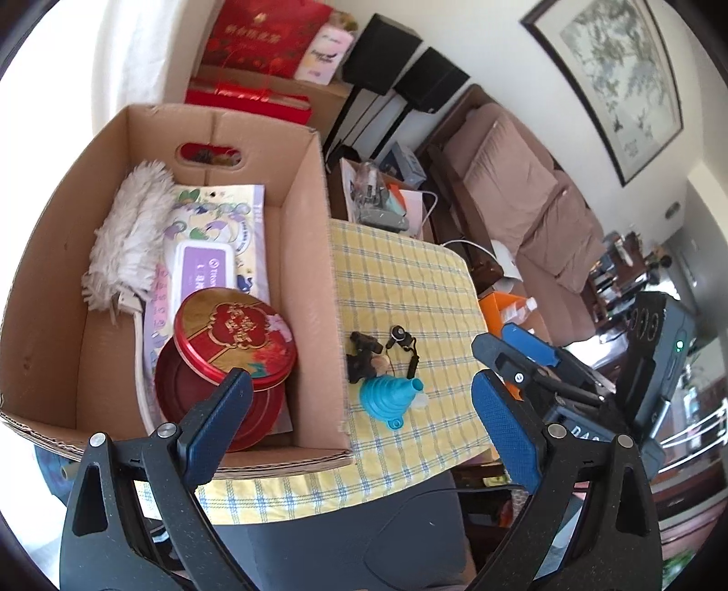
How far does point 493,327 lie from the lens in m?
0.57

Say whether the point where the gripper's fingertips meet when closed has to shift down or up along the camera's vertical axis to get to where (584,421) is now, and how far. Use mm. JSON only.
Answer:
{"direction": "down", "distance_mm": 29}

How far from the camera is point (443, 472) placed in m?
0.33

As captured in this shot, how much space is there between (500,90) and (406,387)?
1.28 meters

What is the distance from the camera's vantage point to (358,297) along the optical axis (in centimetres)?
40.0

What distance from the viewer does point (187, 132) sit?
24.7 centimetres

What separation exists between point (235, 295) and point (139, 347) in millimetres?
113

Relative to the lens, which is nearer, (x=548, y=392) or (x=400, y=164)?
(x=548, y=392)

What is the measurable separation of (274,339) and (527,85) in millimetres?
1406

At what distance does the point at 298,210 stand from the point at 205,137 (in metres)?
0.15

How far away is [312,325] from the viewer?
0.23 metres

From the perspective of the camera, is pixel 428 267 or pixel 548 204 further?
pixel 548 204

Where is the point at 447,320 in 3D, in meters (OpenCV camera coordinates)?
(0.152, 0.048, 0.474)

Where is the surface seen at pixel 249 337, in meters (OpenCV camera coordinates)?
(-0.093, 0.037, 0.219)

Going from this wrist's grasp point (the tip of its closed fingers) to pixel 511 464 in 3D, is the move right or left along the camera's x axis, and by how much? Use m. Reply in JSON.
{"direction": "right", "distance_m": 0.049}

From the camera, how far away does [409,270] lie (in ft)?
1.59

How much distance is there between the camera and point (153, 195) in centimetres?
25.0

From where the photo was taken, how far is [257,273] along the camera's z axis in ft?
1.02

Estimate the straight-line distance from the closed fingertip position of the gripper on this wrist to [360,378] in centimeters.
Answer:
20.5

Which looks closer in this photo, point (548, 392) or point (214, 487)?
point (548, 392)

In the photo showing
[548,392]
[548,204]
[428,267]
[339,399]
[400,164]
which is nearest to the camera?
[548,392]

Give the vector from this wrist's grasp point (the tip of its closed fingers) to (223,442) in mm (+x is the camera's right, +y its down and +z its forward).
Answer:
(-47, 17, -52)

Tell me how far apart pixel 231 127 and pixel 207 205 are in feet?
0.35

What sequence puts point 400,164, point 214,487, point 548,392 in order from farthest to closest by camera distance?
point 400,164
point 214,487
point 548,392

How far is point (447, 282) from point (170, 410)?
19.35 inches

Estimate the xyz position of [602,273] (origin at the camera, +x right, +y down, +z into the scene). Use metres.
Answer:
(2.380, -0.191, 2.010)

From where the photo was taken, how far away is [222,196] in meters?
0.34
